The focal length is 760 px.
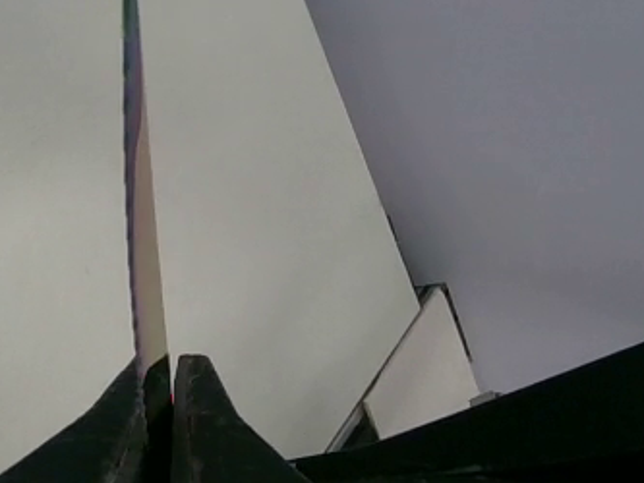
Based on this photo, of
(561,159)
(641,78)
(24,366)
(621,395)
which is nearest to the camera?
(621,395)

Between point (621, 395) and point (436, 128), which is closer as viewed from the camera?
point (621, 395)

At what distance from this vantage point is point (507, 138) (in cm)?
66.5

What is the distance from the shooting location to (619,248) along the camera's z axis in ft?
2.197

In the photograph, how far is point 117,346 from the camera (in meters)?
0.409

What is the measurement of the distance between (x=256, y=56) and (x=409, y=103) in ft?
0.586

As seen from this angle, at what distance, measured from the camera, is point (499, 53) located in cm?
63.4

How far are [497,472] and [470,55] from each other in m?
0.542

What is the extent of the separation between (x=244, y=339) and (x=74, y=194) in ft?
0.529

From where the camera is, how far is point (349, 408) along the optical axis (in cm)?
59.8

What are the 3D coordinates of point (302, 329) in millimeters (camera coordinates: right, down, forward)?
(-15, 65, 559)

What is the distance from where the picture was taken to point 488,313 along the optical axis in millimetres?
758

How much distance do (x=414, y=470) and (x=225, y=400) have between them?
0.172ft

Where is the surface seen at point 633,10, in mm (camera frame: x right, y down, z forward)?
(217, -163, 581)

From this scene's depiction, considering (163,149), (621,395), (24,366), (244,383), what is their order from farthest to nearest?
(244,383), (163,149), (24,366), (621,395)

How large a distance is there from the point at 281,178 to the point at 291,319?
10.4 centimetres

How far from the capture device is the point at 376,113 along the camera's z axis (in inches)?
27.65

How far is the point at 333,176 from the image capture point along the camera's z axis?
62.2cm

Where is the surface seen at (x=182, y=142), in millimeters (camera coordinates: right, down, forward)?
(-89, -63, 476)

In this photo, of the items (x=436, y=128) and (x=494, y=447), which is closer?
(x=494, y=447)

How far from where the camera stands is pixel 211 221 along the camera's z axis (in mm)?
490

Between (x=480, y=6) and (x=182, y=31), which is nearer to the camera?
(x=182, y=31)

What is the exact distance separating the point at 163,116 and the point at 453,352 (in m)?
0.416
